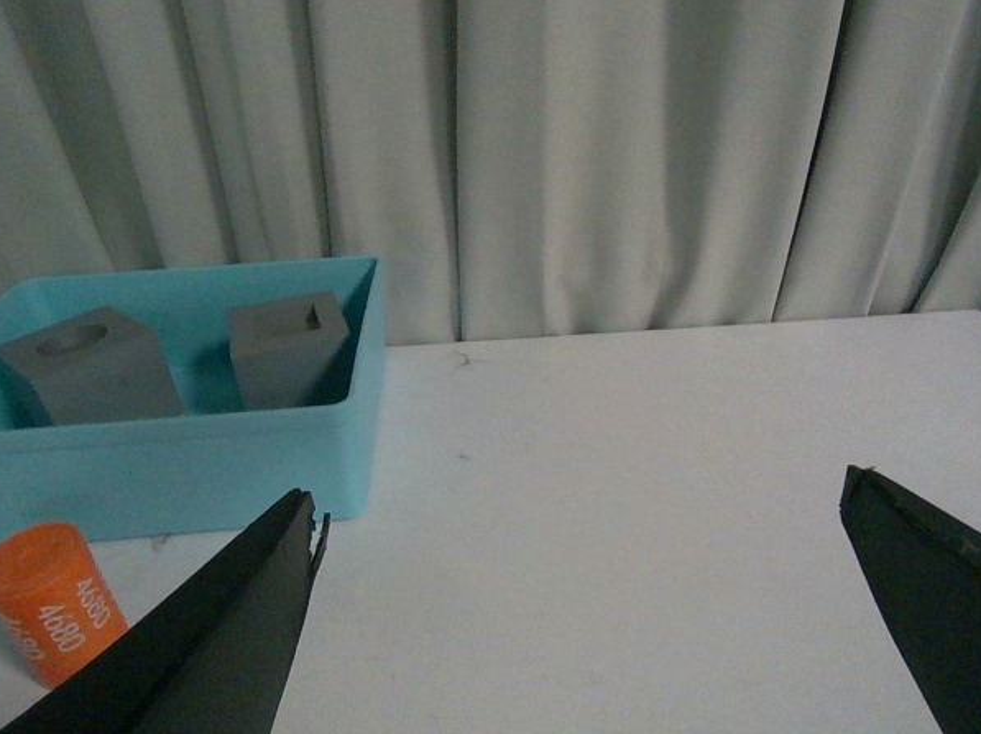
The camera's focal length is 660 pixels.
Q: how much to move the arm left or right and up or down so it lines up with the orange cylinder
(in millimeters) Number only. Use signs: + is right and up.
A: -231, -186
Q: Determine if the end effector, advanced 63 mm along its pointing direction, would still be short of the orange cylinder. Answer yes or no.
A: yes
